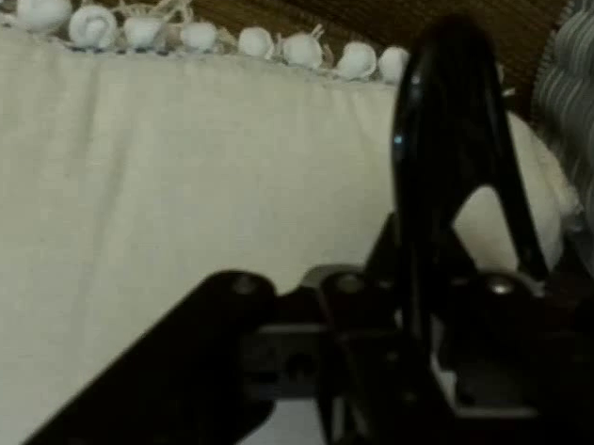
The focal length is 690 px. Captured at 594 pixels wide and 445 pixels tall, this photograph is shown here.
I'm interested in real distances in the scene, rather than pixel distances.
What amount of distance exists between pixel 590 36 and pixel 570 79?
1.8 cm

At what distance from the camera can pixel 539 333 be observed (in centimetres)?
10.8

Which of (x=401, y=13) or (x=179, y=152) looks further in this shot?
(x=401, y=13)

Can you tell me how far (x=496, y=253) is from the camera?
0.742 ft

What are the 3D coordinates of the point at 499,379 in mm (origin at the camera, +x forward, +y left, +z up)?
(114, -33, -25)

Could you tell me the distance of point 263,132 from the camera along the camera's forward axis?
21.2cm

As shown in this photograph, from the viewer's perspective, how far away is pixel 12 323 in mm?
167

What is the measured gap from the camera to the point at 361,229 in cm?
21.0

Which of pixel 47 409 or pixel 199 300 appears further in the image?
pixel 47 409

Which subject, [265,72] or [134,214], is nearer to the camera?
[134,214]

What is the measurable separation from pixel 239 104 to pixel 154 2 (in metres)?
0.065

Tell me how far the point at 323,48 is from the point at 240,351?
0.165m

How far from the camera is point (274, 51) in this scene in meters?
0.241

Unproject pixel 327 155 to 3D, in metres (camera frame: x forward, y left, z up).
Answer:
(0.216, -0.009, 0.021)

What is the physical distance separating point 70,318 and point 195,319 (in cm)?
6.9

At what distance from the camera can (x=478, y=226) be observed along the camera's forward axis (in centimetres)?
22.7

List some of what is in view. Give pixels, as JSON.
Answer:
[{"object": "black hanger", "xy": [439, 124]}]

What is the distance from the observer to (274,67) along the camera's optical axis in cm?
23.6
